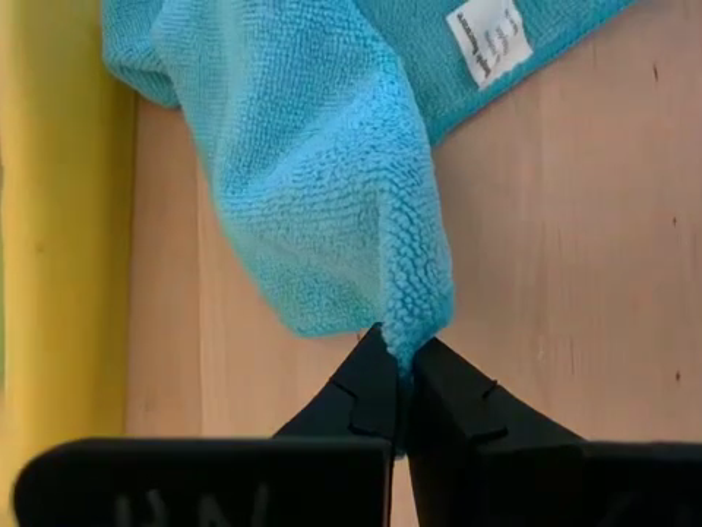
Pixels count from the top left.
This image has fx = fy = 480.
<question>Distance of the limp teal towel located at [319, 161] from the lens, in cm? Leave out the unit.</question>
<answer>12.2</answer>
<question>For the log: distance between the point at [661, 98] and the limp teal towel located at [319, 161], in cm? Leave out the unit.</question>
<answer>10.8</answer>
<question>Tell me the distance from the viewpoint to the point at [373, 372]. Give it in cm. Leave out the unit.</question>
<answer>7.8</answer>
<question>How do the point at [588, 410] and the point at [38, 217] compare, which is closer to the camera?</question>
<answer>point at [588, 410]</answer>
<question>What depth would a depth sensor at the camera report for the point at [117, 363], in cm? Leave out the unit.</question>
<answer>21.3</answer>
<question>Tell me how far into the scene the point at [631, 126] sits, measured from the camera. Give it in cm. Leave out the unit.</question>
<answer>14.6</answer>
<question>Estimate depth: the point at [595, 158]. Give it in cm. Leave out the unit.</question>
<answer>15.0</answer>
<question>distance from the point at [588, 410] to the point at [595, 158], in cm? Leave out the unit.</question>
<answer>8.0</answer>
